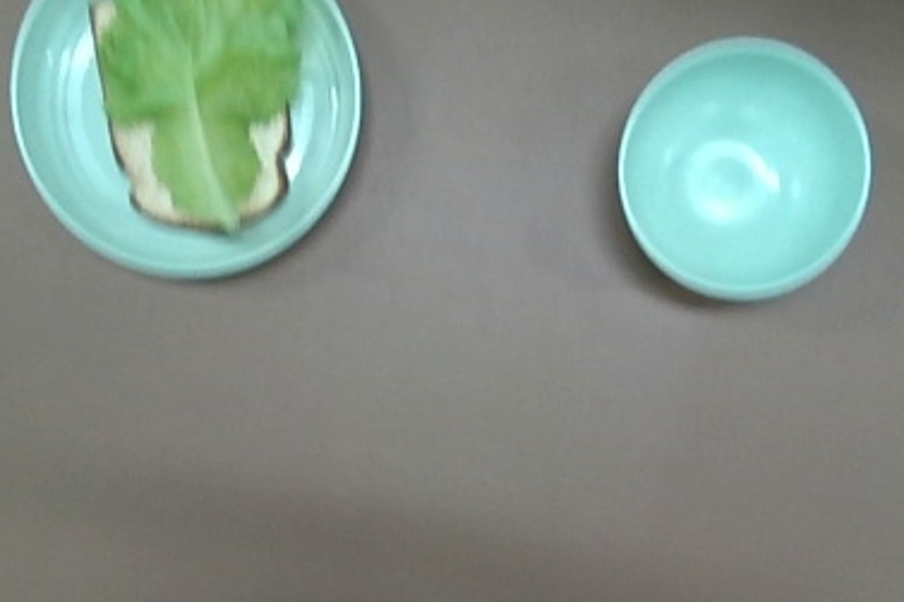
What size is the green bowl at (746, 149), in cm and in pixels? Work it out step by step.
Real span ~ 13.9 cm
Opposite edges: (744, 39), (744, 301)
Apparent span = 301 - 39 = 262 px
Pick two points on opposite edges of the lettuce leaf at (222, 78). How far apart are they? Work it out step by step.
Real span ~ 11.2 cm
Opposite edges: (100, 75), (297, 81)
Apparent span = sqrt((297 - 100)**2 + (81 - 75)**2) = 197 px
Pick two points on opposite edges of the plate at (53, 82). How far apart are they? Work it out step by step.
Real span ~ 20.0 cm
Opposite edges: (10, 94), (360, 94)
Apparent span = 360 - 10 = 350 px
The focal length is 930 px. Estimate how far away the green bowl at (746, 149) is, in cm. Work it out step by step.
Depth = focal length * real span / apparent span = 930 * 13.9 / 262 = 49.3 cm
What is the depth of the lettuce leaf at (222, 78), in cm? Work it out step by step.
Depth = focal length * real span / apparent span = 930 * 11.2 / 197 = 52.9 cm
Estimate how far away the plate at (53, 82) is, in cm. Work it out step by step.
Depth = focal length * real span / apparent span = 930 * 20.0 / 350 = 53.1 cm
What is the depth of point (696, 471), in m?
0.562
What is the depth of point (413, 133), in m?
0.548
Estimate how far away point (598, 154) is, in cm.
54.7
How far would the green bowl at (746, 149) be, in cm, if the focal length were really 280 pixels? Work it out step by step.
Depth = focal length * real span / apparent span = 280 * 13.9 / 262 = 14.9 cm
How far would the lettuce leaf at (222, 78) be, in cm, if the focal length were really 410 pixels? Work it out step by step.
Depth = focal length * real span / apparent span = 410 * 11.2 / 197 = 23.3 cm
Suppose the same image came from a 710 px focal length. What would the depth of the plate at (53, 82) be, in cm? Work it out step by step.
Depth = focal length * real span / apparent span = 710 * 20.0 / 350 = 40.6 cm
